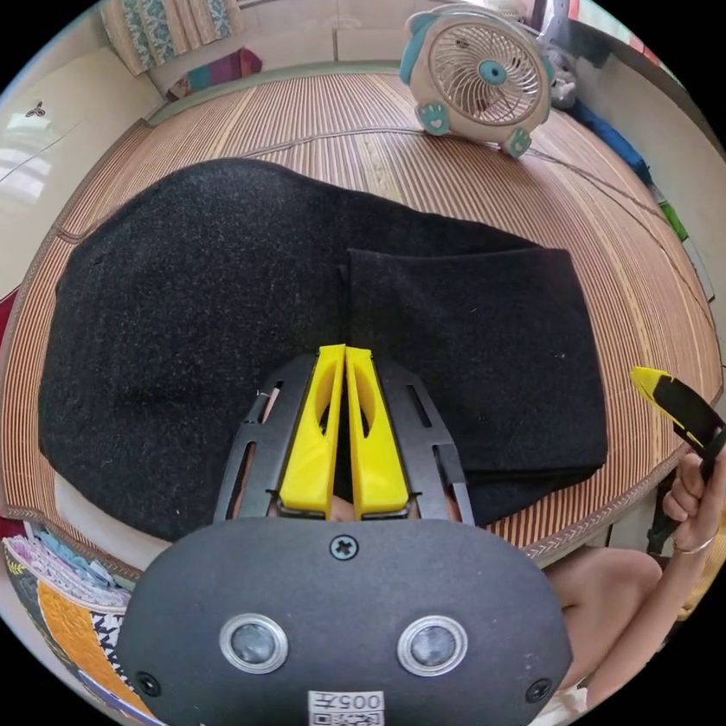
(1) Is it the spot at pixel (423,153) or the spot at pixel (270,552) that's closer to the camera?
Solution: The spot at pixel (270,552), by the look of it.
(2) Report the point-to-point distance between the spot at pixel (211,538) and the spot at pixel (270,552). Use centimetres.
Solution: I'd say 1.6 cm.
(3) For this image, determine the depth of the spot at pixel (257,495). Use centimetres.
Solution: Approximately 6.0 cm.
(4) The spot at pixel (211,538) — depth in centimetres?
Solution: Roughly 4.3 cm from the viewpoint.
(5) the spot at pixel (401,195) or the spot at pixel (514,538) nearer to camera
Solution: Looks like the spot at pixel (514,538).
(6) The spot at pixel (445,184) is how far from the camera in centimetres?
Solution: 30.9 cm or so.
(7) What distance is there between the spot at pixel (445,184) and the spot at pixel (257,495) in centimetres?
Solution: Approximately 43.0 cm.
